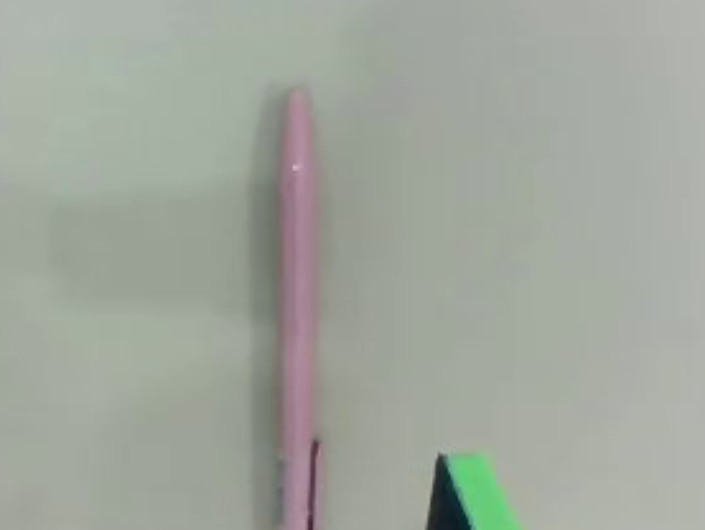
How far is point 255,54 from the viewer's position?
21.4 centimetres

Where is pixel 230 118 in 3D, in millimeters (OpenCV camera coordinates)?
(-29, -35, 219)

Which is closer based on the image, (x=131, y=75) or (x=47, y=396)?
(x=131, y=75)

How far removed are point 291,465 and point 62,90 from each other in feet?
0.386

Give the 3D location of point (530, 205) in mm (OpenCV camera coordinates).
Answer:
(46, -15, 236)

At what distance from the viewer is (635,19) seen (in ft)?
0.722

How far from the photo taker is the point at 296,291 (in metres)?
0.232

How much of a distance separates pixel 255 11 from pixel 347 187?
49mm

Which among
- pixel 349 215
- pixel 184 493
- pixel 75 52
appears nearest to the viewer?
pixel 75 52

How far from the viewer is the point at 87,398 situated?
0.244 meters

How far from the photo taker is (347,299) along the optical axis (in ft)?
0.787

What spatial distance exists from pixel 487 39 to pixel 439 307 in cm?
7.0

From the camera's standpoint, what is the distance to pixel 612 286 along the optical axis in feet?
0.809

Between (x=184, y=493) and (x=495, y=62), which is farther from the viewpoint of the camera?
(x=184, y=493)

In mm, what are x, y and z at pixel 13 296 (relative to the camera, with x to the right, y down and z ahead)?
(-88, 9, 230)

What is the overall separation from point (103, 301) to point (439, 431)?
0.328ft

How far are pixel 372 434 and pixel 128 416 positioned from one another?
6.8cm

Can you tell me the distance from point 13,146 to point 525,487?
0.174 meters

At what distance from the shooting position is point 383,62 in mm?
218

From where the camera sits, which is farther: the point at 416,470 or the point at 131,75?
the point at 416,470

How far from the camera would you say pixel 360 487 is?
263 mm

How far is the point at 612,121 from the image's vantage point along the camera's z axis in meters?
0.229

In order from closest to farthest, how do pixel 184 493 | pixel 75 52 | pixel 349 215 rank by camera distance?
pixel 75 52, pixel 349 215, pixel 184 493
